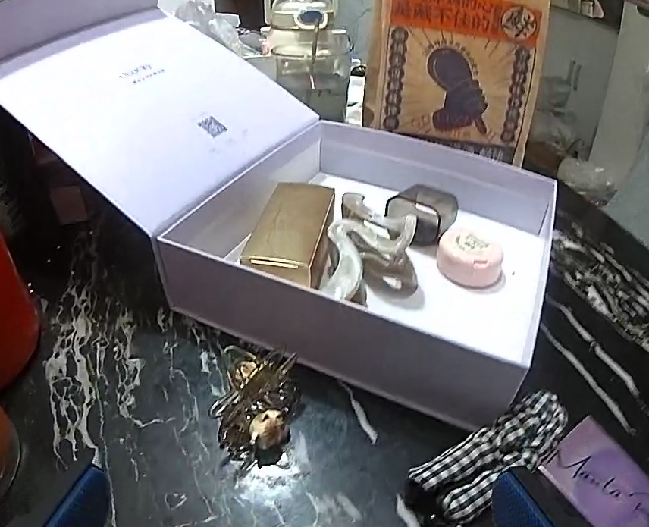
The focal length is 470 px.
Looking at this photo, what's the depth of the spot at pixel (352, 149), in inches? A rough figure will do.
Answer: 17 in from the camera.
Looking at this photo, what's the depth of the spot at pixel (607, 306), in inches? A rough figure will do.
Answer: 12 in from the camera.
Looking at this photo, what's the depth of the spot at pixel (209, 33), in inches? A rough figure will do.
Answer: 19 in from the camera.
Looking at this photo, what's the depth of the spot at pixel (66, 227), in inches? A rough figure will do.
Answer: 15 in from the camera.
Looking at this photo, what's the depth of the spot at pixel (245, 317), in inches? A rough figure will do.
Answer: 11 in from the camera.
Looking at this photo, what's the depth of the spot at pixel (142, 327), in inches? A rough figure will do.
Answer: 11 in from the camera.
